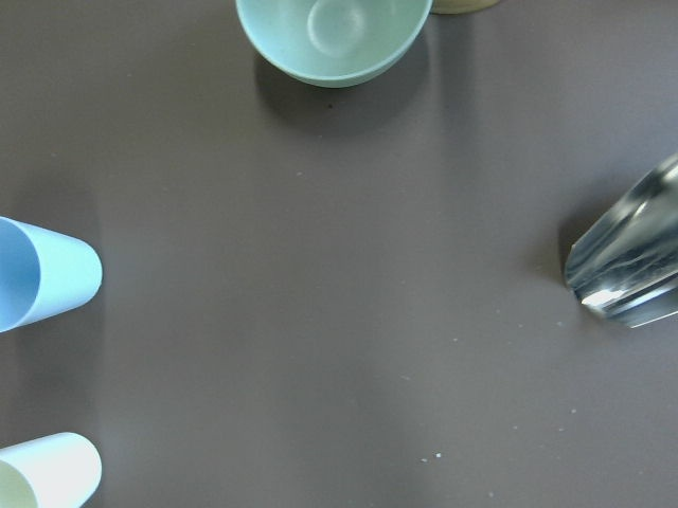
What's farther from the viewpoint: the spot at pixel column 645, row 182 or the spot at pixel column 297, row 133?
the spot at pixel column 297, row 133
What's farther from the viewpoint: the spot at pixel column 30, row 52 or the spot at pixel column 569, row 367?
the spot at pixel column 30, row 52
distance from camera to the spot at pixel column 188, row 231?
I'd estimate 0.390 metres.
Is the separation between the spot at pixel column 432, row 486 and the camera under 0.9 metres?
yep
